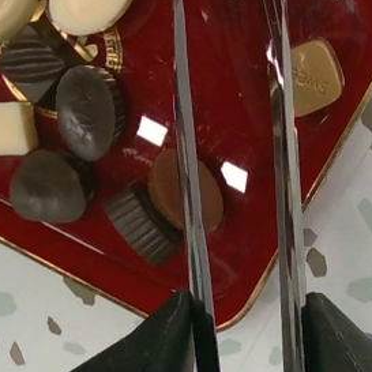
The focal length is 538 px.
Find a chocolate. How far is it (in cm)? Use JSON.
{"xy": [89, 111], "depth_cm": 20.7}
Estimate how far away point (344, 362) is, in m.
0.10
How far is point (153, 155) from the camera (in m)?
0.23
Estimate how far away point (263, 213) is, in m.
0.23
